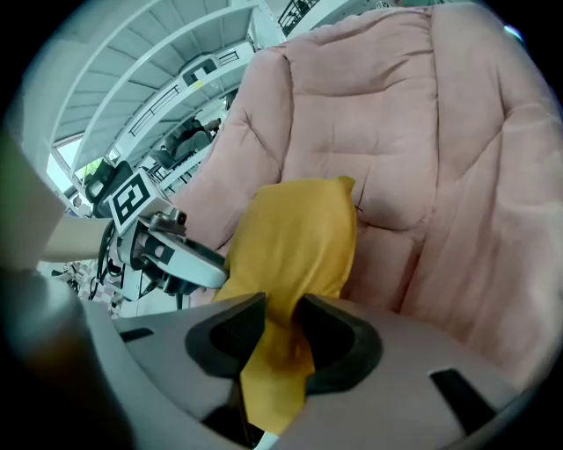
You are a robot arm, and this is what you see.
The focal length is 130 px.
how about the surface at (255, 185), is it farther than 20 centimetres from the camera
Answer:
Yes
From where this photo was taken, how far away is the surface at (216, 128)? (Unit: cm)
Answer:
136 centimetres from the camera.
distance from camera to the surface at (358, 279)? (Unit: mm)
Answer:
Roughly 188 millimetres.
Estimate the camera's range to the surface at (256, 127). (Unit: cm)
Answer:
Looks like 31 centimetres.
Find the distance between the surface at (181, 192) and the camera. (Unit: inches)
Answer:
I'd estimate 11 inches.
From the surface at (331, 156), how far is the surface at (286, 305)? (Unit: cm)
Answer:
Roughly 33 centimetres.
